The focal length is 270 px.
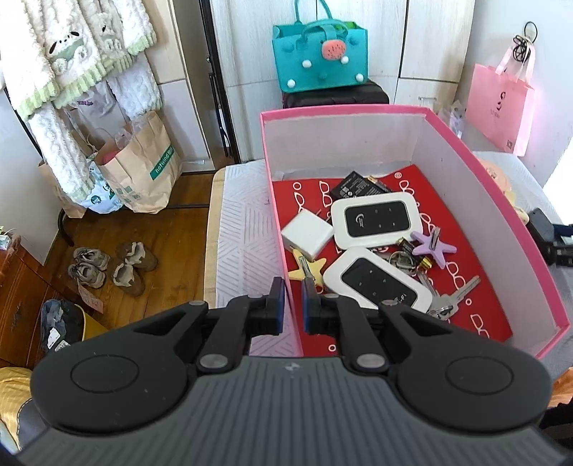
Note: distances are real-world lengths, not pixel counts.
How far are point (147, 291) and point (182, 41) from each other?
103.9 cm

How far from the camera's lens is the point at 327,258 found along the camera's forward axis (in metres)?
0.264

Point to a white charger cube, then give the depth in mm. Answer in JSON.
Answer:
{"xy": [307, 235], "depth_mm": 260}

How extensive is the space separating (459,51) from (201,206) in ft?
4.669

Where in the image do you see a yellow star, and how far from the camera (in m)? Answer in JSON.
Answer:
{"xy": [308, 269], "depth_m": 0.243}

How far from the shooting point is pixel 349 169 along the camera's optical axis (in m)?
0.329

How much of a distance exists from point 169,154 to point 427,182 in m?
1.000

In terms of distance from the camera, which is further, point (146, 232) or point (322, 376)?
point (146, 232)

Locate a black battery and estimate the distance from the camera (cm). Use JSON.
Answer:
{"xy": [355, 186], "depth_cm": 30.9}

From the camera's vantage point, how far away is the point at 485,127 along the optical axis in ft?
2.576

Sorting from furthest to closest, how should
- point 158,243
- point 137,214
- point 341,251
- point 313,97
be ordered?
1. point 137,214
2. point 158,243
3. point 313,97
4. point 341,251

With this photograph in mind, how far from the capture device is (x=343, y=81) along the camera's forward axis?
78.5cm

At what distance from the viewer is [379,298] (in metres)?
0.214

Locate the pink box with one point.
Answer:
(278, 201)

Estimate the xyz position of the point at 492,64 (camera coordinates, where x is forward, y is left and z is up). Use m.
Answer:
(0.718, -0.849, 0.662)

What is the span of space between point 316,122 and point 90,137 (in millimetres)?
1381

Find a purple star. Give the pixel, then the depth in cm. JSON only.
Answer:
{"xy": [433, 247], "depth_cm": 23.7}

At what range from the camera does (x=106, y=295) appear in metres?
0.944

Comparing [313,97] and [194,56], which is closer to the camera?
[313,97]

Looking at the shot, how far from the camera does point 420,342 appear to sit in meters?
0.062

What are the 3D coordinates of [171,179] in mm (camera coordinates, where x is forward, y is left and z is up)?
(1030, 498, 180)

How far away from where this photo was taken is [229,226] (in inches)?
11.84
